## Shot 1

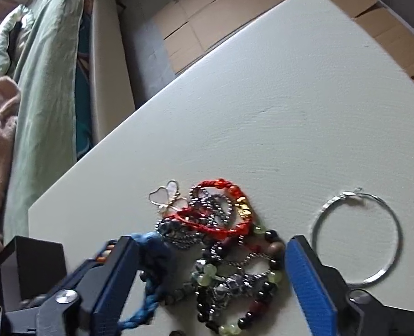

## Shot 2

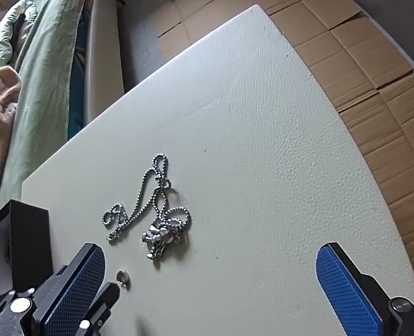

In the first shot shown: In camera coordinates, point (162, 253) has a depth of 17.8 centimetres.
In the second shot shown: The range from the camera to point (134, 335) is 20.7 centimetres.
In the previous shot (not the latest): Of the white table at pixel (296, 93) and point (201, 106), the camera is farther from point (201, 106).
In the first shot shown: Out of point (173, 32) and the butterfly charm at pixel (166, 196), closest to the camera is the butterfly charm at pixel (166, 196).
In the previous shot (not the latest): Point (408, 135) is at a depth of 12.6 centimetres.
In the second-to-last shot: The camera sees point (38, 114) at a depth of 47.0 centimetres.
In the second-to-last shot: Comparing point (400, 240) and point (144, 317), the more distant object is point (144, 317).
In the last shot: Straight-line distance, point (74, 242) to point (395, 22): 80.1 centimetres.
